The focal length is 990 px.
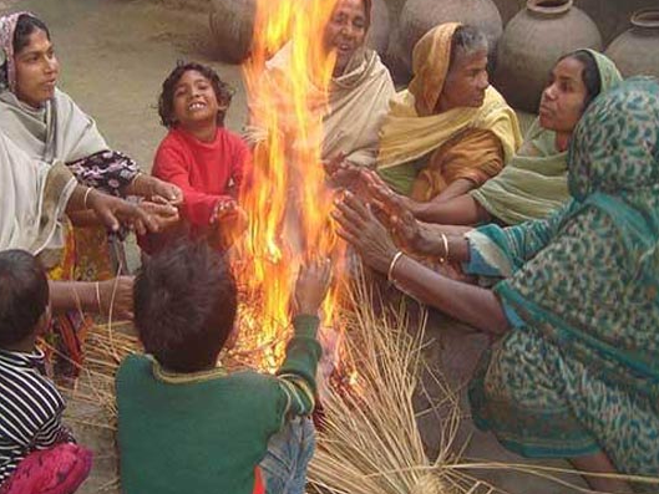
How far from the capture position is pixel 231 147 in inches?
186

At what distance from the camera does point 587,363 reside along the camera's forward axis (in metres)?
3.20

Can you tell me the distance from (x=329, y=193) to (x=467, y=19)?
400cm

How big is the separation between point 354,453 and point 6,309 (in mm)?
1302

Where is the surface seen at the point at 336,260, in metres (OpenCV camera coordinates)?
(0.03, 0.06, 4.26)

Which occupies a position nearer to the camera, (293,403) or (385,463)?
(293,403)

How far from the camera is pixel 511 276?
3.42 metres

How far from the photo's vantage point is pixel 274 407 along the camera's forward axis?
2.50m

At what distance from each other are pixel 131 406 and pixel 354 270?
6.45ft

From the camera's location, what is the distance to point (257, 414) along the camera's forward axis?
2.45m

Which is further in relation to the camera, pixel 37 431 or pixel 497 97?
pixel 497 97

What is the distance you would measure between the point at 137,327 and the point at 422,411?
176 centimetres

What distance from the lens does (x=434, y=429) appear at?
386 centimetres

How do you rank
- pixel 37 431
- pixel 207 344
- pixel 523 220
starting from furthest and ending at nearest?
pixel 523 220
pixel 37 431
pixel 207 344

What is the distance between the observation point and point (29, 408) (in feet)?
9.66

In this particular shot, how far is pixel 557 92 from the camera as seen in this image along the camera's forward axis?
12.3 ft

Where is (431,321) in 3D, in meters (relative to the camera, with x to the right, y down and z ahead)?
(0.46, 0.34, 4.46)

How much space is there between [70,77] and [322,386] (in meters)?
5.56

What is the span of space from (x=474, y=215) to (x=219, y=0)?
4.92m

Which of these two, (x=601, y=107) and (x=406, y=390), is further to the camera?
(x=406, y=390)

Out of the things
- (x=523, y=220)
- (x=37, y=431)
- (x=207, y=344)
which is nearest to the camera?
(x=207, y=344)

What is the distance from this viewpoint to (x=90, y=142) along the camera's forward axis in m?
4.49

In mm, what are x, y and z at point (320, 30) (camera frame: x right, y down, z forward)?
(-42, -1048, 4754)
